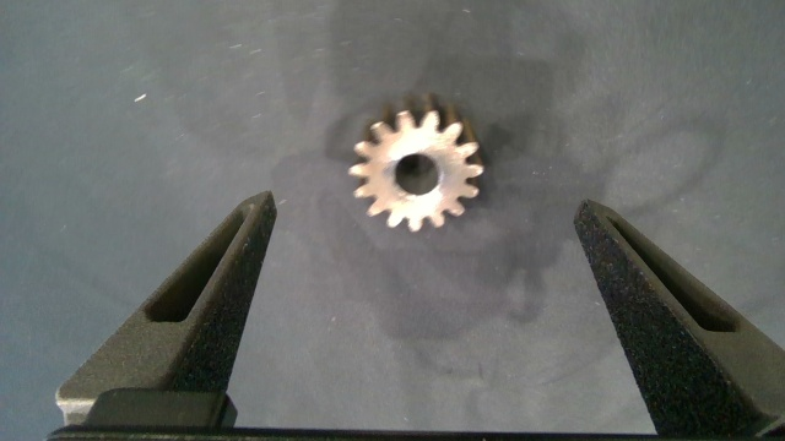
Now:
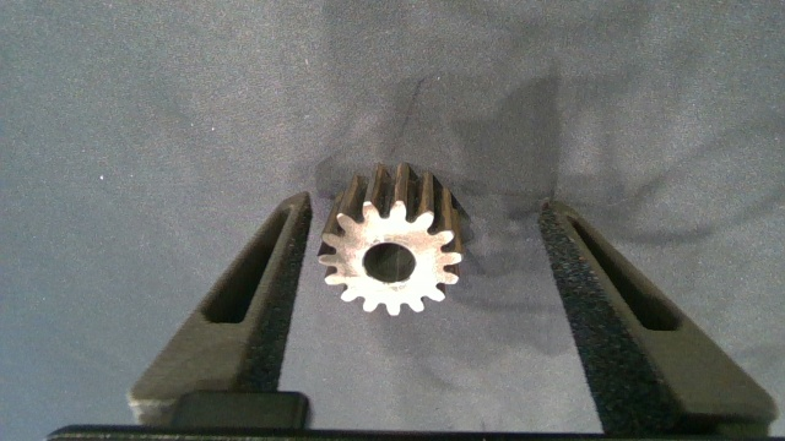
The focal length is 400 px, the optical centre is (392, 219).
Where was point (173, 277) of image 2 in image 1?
[193, 207]
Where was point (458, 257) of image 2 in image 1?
[479, 170]
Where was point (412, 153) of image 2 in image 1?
[439, 84]
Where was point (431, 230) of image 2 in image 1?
[457, 143]
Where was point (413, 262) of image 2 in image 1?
[438, 176]
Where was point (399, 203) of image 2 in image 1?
[432, 113]
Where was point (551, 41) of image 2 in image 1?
out of view
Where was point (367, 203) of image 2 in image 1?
[402, 113]
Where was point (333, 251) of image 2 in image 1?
[366, 162]
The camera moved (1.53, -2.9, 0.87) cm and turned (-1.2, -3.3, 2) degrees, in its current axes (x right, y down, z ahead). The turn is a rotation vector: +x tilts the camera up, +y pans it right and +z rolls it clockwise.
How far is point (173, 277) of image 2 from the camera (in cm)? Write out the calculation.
Match in image 1: (193, 207)
Lens distortion: small
With the camera's turn undone = (193, 207) rotated by (1.2, 3.3, -2) degrees = (220, 205)
Parallax in y = 205 - 277 = -72 px
Pixels from centre = 205 - 219 = -14 px
Depth = (focal length * move down - pixels from centre * move ahead) / parallax = (400 * (-2.9) - (-14) * 0.87) / (-72) = (-1160 - (-12.18)) / (-72) = -1147.82 / (-72) = 15.9 cm
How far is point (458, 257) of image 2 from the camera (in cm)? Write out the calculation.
Match in image 1: (479, 170)
Lens distortion: small
With the camera's turn undone = (479, 170) rotated by (1.2, 3.3, -2) degrees = (502, 157)
Parallax in y = 157 - 257 = -100 px
Pixels from centre = 157 - 219 = -62 px
Depth = (focal length * move down - pixels from centre * move ahead) / parallax = (400 * (-2.9) - (-62) * 0.87) / (-100) = (-1160 - (-53.94)) / (-100) = -1106.06 / (-100) = 11.1 cm
